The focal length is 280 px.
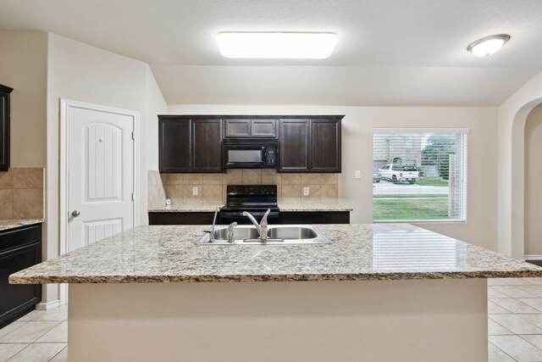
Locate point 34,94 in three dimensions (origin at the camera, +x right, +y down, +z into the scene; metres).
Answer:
(-2.26, -0.83, 2.66)

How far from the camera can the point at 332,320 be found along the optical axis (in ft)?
4.25

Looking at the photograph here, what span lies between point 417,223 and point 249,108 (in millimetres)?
2990

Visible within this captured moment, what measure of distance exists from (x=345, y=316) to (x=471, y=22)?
8.95ft

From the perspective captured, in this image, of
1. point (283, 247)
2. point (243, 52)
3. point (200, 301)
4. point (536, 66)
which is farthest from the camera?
point (536, 66)

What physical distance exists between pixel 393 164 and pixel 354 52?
1.83m

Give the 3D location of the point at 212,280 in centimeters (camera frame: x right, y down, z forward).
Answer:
(-23, 40, 111)

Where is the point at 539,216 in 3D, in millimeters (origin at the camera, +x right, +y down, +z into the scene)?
(4037, 534, 4172)

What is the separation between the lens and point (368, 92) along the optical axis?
3803 millimetres

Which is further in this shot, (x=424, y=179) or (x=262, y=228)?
(x=424, y=179)

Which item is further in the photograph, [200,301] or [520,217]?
[520,217]

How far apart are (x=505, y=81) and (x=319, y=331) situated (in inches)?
166

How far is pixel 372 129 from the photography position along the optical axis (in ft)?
13.3

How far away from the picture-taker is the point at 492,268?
46.6 inches

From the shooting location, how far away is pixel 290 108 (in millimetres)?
4020

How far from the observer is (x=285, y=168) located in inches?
148

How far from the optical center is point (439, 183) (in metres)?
4.17

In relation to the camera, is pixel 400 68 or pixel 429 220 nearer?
pixel 400 68

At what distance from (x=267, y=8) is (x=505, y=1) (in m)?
1.86

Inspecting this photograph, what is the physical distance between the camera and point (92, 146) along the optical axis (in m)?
2.96

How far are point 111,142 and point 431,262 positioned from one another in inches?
126

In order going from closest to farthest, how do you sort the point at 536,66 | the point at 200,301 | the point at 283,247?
the point at 200,301, the point at 283,247, the point at 536,66

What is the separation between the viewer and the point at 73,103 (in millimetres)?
2803
